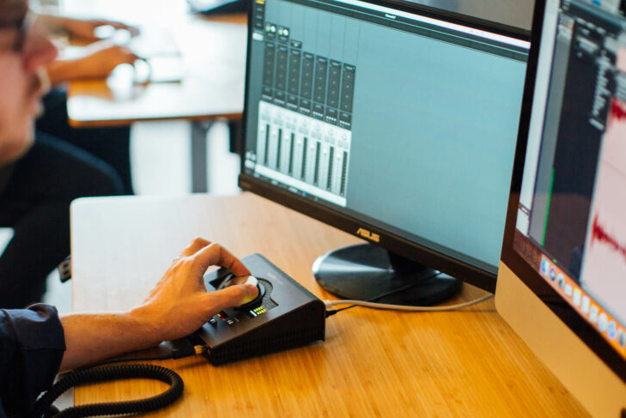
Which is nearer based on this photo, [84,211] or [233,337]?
[233,337]

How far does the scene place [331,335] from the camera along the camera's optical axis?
3.67ft

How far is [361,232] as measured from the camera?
122 centimetres

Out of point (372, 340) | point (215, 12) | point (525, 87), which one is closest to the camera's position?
point (525, 87)

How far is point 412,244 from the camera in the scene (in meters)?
1.17

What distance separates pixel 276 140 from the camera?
50.4 inches

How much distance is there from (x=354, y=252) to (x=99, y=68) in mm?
1048

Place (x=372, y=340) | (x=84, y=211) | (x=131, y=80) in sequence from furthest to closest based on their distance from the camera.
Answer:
(x=131, y=80) → (x=84, y=211) → (x=372, y=340)

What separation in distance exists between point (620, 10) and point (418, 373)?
1.69 ft

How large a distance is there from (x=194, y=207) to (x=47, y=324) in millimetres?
478

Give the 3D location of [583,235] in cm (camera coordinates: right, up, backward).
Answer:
(26, -3, -81)

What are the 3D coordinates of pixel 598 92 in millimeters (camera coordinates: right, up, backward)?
(263, 108, -769)

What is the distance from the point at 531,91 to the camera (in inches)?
35.1

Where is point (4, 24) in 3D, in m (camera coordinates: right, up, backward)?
(-0.26, 0.16, -0.68)

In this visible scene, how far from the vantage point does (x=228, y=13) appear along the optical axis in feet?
8.55

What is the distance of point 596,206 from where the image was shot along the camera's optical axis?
0.78m

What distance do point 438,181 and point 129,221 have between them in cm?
56

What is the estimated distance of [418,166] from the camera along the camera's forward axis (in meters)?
1.14

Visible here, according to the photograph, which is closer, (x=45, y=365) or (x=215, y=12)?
(x=45, y=365)

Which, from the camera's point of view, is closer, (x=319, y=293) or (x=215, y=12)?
(x=319, y=293)

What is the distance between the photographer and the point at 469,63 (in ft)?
3.44

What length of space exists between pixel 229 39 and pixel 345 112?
4.27 ft

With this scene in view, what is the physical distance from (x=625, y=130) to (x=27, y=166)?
1753 mm
